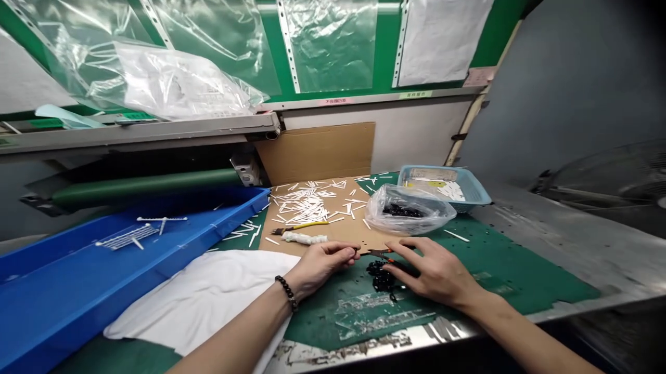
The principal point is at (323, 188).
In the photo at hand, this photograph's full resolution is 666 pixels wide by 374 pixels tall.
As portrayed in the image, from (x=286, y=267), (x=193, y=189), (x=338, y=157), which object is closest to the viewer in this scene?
(x=286, y=267)

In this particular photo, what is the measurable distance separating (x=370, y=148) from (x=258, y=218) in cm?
52.7

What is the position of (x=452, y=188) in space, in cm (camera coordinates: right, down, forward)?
(45.4, 0.0, 58.1)

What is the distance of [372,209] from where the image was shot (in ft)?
1.384

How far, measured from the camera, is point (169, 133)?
0.372 m

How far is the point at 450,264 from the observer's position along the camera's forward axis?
245mm

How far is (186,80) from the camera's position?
0.388 m

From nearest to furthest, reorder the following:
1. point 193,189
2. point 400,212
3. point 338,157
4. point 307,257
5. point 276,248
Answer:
point 307,257 < point 276,248 < point 400,212 < point 193,189 < point 338,157

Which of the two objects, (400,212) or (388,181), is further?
(388,181)

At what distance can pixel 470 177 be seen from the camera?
54.5cm

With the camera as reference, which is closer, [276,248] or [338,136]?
[276,248]

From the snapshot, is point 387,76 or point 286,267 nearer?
point 286,267

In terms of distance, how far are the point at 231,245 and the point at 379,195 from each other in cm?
41.9

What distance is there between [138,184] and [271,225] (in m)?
0.387

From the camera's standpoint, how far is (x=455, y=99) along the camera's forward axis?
0.577m

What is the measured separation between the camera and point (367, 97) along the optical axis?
51.1 cm

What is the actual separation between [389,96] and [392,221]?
0.504 meters

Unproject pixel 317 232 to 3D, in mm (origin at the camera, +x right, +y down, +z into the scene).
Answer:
(-15, 151, 425)

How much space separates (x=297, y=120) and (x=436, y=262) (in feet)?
1.986

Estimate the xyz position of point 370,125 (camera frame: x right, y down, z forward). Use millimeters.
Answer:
(168, -292, 584)

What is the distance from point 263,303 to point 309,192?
430mm

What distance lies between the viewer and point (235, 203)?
590mm

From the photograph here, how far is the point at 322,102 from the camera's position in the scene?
1.647 feet
